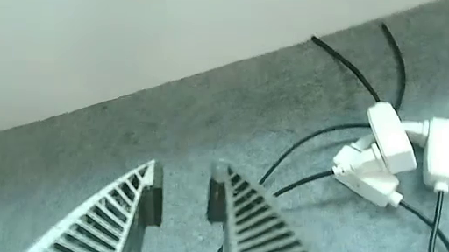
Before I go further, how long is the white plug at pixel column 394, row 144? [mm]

Probably 54 mm.

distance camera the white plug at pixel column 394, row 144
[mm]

Estimated at 292 mm.

